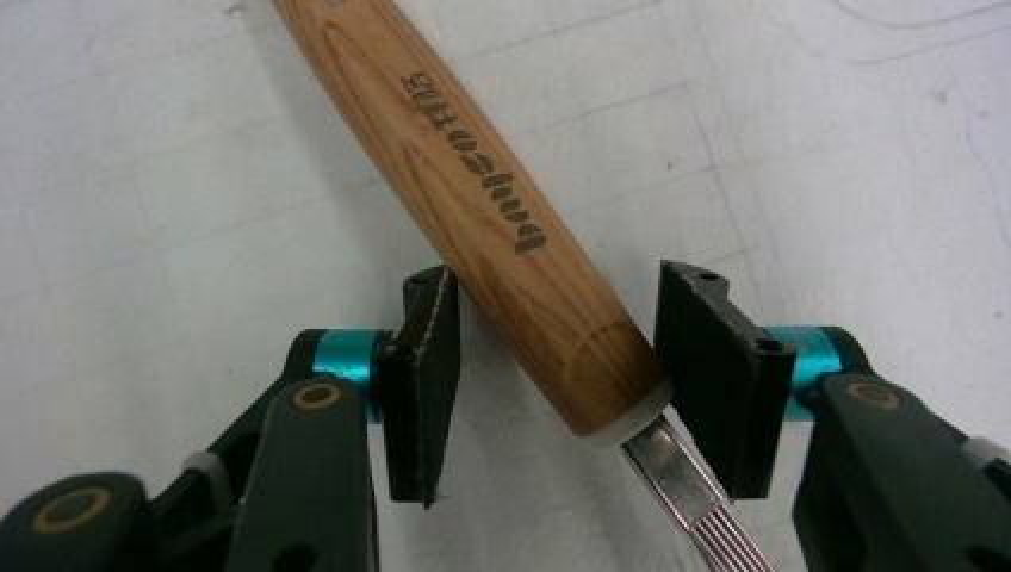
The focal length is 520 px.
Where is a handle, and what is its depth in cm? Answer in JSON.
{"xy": [475, 203], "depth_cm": 9.2}
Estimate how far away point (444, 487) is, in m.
0.110
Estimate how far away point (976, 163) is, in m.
0.117
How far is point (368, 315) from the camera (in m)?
0.109
